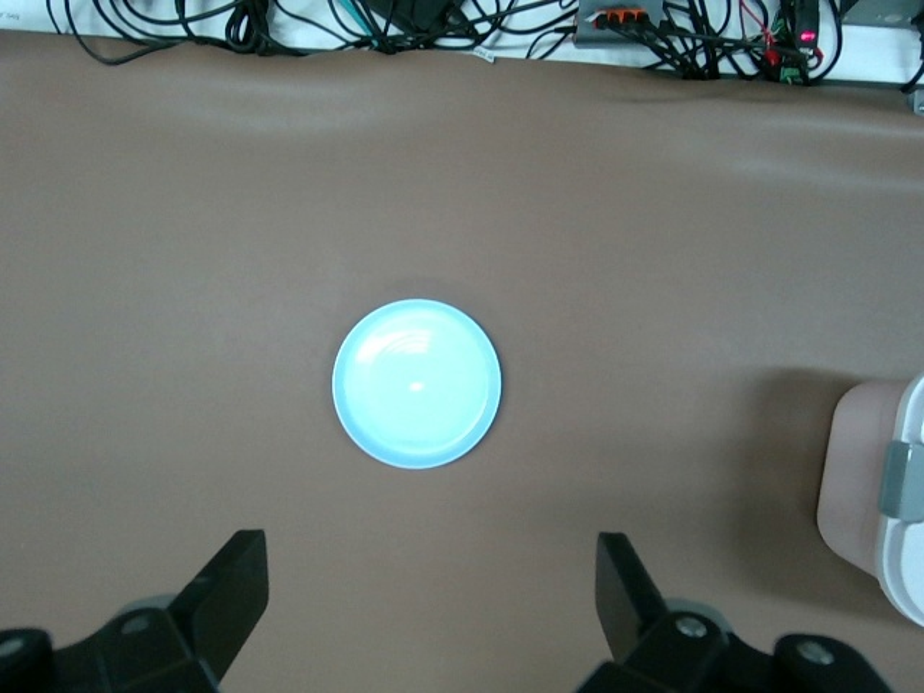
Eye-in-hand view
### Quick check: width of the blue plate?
18.4 centimeters

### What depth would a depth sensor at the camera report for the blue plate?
62.8 centimeters

